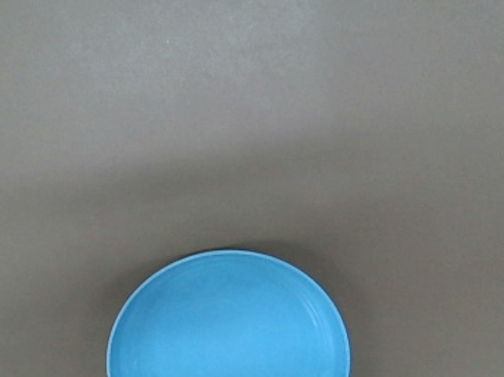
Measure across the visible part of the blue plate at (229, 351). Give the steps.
Actual span ~ 19.9 cm
Opposite edges: (107, 361), (349, 361)
Span in the image = 349 - 107 = 242 px
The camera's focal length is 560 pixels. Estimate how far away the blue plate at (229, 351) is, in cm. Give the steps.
Distance from the camera = focal length * actual span / span in the image = 560 * 19.9 / 242 = 46.0 cm
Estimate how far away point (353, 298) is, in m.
0.472
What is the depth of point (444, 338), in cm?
47.9
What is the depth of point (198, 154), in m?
0.447
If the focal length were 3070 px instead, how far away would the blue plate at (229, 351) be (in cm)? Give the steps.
Distance from the camera = focal length * actual span / span in the image = 3070 * 19.9 / 242 = 252.5 cm
